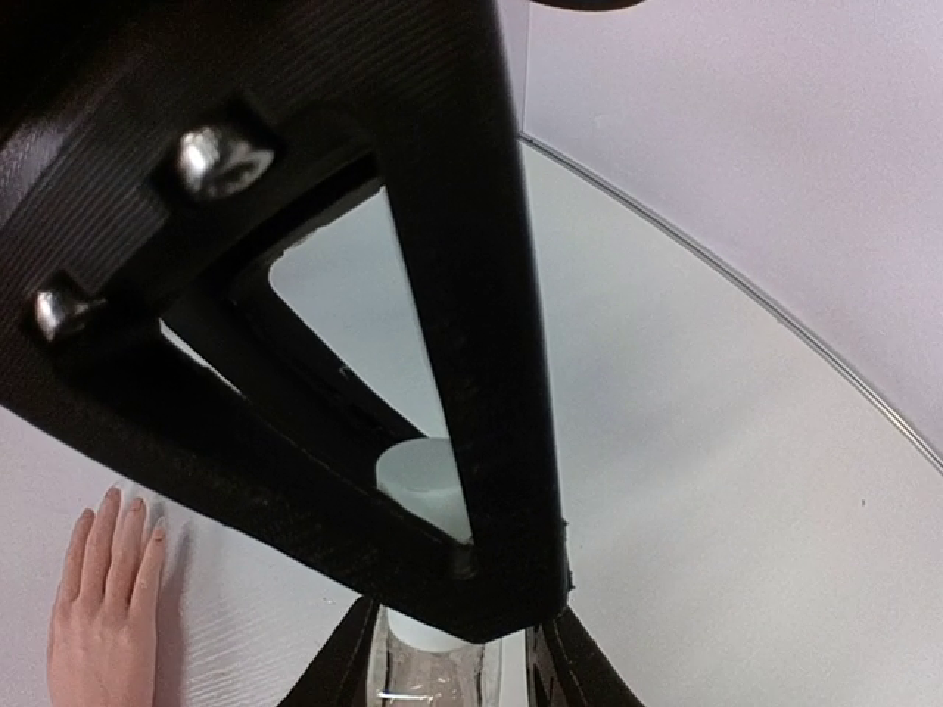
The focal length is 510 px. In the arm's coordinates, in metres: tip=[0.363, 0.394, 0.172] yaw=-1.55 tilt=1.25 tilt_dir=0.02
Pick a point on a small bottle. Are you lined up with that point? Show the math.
Small bottle: at (407, 477)
Where the gripper would land, going straight down: (472, 608)
Gap right in the picture ≈ -0.009 m
Gap up in the picture ≈ 0.003 m
Picture right, in the arm's axes = (cos(yaw), sin(yaw)) = (cos(-1.55), sin(-1.55)) = (0.021, -1.000)
Picture up, in the arm's axes = (-sin(yaw), cos(yaw)) = (1.000, 0.021)
Move = gap right * picture right + gap up * picture up = -0.009 * (0.021, -1.000) + 0.003 * (1.000, 0.021) = (0.003, 0.009) m
Goal = tip + move = (0.363, 0.394) + (0.003, 0.009) = (0.366, 0.403) m
Distance to move = sqrt(0.003^2 + 0.009^2) = 0.009 m
Lined up (within 0.02 m)? 0.009 < 0.02, so yes
